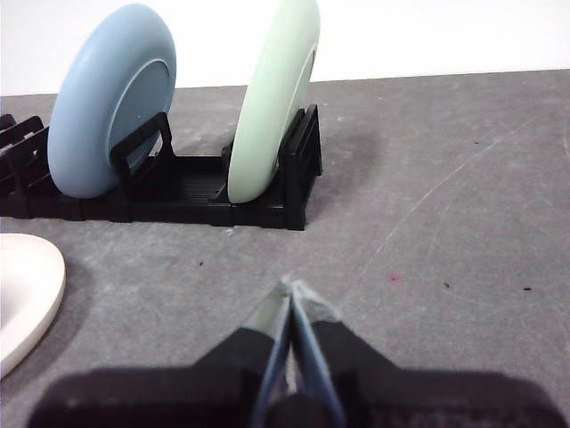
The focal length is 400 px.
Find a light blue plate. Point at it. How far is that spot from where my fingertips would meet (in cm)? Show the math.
Where the fingertips would meet: at (291, 290), depth: about 13.4 cm
Light blue plate: at (121, 75), depth: about 33.5 cm
Ahead = object depth - fingertip depth = 33.5 - 13.4 = 20.1 cm
Right of the fingertips: about -14.1 cm
Down from the fingertips: about -14.0 cm
Straight-line distance = sqrt(ahead^2 + right^2 + down^2) = sqrt(20.1^2 + (-14.1)^2 + (-14.0)^2) = 28.3 cm
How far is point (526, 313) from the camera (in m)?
0.266
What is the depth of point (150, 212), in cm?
40.2
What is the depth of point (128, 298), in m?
0.318
